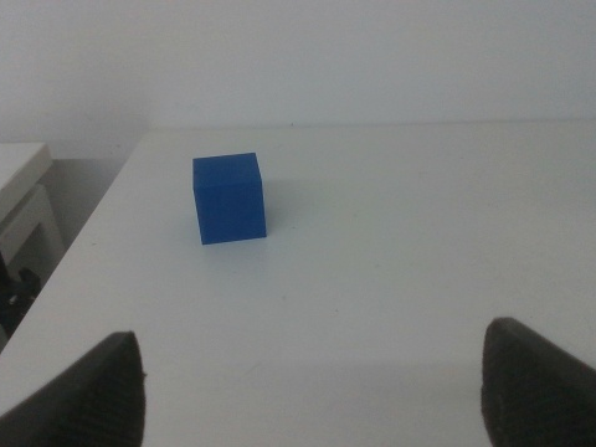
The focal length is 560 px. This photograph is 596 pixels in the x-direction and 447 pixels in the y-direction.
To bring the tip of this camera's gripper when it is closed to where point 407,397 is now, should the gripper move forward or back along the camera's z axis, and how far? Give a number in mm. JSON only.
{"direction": "forward", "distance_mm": 190}

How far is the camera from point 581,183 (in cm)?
50.8

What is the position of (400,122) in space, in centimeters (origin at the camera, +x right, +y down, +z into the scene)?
(11.7, -11.6, 64.5)

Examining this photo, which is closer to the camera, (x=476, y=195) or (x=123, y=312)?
(x=123, y=312)

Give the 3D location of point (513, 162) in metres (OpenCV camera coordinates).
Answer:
(0.211, -0.060, 0.552)

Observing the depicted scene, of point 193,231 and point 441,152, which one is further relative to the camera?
point 441,152

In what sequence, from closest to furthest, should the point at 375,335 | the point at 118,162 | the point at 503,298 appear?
the point at 375,335
the point at 503,298
the point at 118,162

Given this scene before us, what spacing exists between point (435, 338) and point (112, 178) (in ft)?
1.614

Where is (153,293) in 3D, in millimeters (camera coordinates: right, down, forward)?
(-103, 50, 401)

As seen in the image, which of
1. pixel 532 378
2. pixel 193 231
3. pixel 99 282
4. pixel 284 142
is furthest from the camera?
pixel 284 142

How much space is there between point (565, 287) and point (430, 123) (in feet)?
1.005

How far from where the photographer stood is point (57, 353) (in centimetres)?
35.3

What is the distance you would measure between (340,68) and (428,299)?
1.066 feet

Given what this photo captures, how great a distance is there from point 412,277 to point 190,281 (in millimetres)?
161

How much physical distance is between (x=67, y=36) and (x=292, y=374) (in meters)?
0.472

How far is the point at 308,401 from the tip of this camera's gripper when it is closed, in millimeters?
202

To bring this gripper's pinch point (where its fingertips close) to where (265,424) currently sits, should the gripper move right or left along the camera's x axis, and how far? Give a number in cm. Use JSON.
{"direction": "left", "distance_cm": 2.2}

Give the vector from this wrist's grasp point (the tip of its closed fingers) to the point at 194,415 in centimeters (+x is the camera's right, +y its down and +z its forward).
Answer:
(-6.0, 7.3, 18.6)

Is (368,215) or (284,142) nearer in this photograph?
(368,215)

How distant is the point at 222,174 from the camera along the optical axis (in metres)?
0.437

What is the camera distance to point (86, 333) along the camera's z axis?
0.368 meters

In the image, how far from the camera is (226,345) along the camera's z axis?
1.153ft

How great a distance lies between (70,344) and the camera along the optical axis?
1.177ft

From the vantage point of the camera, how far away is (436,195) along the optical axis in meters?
0.502

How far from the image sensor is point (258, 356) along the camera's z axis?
0.342m

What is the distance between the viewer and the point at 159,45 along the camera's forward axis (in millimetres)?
611

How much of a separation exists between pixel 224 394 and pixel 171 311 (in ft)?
0.287
